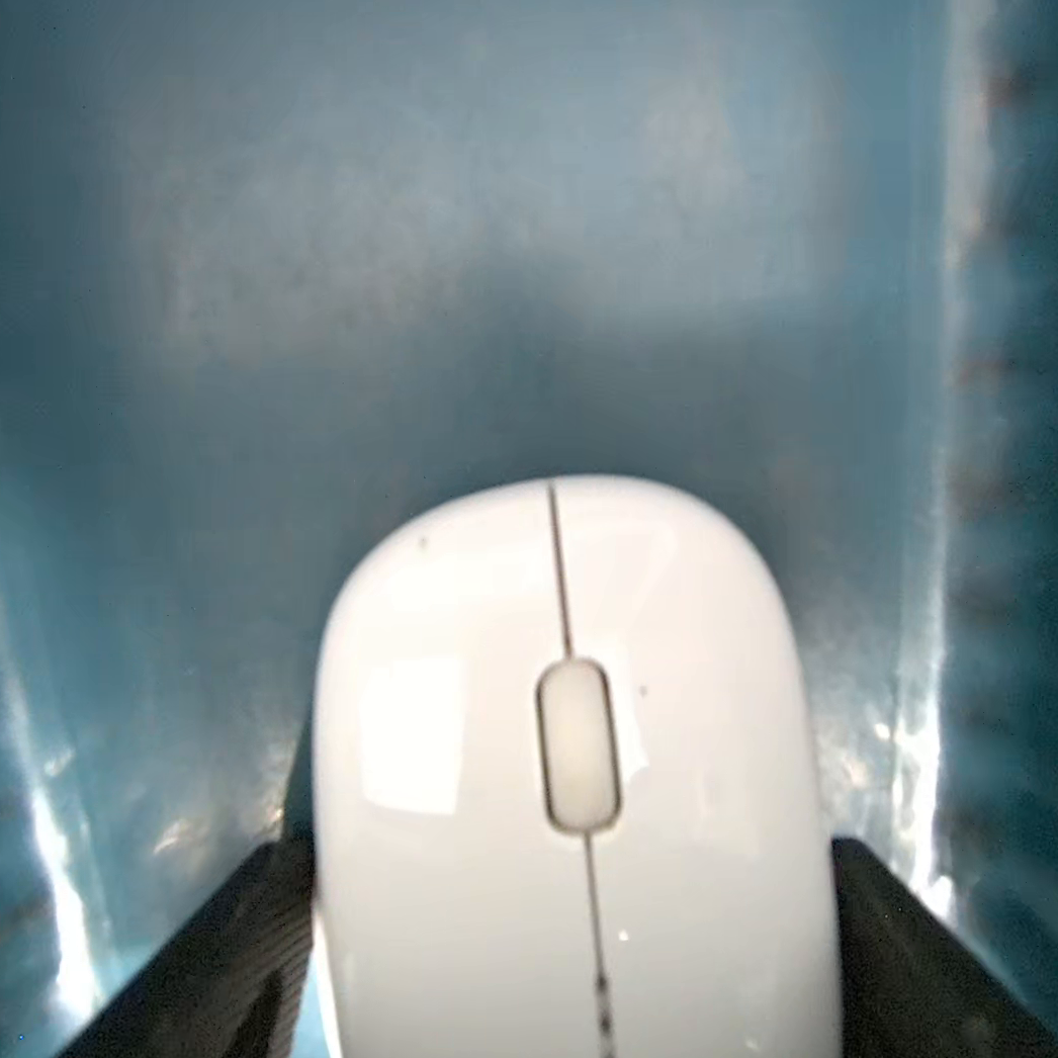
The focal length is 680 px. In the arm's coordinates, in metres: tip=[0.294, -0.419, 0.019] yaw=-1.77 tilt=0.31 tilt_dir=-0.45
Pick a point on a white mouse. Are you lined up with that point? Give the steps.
White mouse: pixel (575, 879)
Where the gripper would land: (547, 872)
Error right in the picture ≈ 0.002 m
Error up in the picture ≈ 0.016 m
Picture right, in the arm's axes = (cos(yaw), sin(yaw)) = (cos(-1.77), sin(-1.77)) = (-0.198, -0.980)
Picture up, in the arm's axes = (-sin(yaw), cos(yaw)) = (0.980, -0.198)
Move = error right × picture right + error up × picture up = 0.002 × (-0.198, -0.980) + 0.016 × (0.980, -0.198) = (0.015, -0.005) m
Target = tip + move = (0.294, -0.419) + (0.015, -0.005) = (0.309, -0.424) m
Distance to move = √(0.015² + (-0.005)²) = 0.016 m
Lined up (within 0.02 m)? 0.016 < 0.02, so yes
